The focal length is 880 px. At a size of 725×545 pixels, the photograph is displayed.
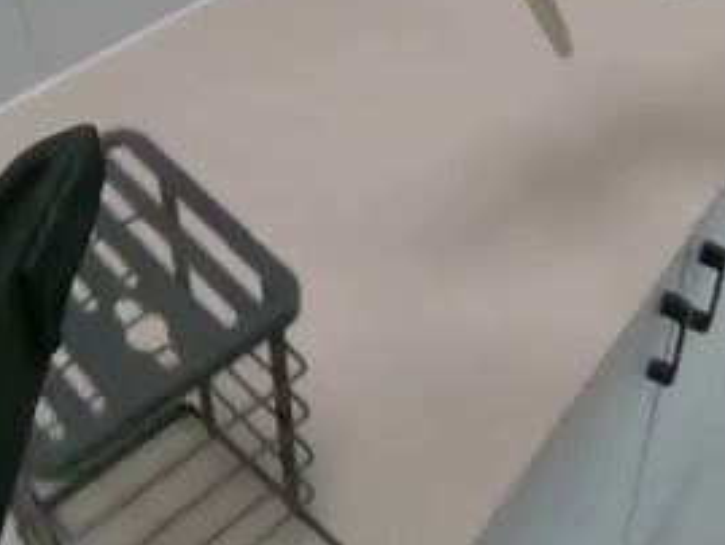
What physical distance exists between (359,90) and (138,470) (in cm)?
44.6

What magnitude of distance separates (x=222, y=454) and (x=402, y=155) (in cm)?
33.1

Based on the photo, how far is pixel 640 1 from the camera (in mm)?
968

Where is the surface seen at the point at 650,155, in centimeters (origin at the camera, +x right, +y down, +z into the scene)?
(24.5, -10.0, 74.0)

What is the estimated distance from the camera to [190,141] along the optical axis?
77.3cm

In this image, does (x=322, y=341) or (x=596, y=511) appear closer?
(x=322, y=341)

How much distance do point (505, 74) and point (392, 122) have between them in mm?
141

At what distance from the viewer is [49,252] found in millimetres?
108

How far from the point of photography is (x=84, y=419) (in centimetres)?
30.2

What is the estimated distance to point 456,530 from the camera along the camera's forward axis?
0.48 meters

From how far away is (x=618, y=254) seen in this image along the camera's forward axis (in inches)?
25.24

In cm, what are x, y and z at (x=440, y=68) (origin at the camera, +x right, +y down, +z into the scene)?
(7.7, -20.2, 85.9)

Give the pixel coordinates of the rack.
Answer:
(160, 376)

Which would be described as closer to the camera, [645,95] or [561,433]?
[561,433]

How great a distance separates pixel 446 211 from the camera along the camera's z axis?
0.69 meters

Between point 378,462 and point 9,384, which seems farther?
point 378,462

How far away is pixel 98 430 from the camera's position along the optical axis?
30.2cm

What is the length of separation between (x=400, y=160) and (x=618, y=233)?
0.19m
